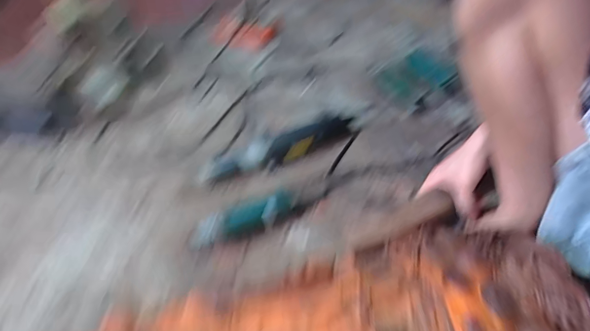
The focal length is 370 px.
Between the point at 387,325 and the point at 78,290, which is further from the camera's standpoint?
the point at 78,290

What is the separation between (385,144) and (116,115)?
0.648 meters

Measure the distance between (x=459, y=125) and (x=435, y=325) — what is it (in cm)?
56.3

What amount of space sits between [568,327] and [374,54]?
85.4 cm

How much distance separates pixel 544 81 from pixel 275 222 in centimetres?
44.6

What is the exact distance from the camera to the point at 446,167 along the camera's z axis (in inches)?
22.60

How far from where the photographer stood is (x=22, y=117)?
830 mm

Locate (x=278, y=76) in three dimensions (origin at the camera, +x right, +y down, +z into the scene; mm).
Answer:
(-44, -240, 1002)

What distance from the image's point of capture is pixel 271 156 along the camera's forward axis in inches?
29.17

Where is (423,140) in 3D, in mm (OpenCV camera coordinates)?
(281, -55, 813)

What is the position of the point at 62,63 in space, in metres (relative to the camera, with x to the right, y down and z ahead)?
(-0.563, -0.247, 0.899)

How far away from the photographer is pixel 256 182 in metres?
0.743

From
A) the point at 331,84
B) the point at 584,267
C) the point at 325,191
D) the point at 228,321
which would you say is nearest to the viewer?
the point at 228,321

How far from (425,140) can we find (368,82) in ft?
0.797

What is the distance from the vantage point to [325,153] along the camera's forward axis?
2.598ft

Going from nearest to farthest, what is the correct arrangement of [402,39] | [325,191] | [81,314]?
1. [81,314]
2. [325,191]
3. [402,39]

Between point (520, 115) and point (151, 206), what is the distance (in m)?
0.612

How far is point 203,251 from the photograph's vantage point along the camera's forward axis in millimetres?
614

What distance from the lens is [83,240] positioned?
666 millimetres

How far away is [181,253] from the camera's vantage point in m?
0.616

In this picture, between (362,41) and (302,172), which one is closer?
(302,172)

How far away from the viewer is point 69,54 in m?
0.877
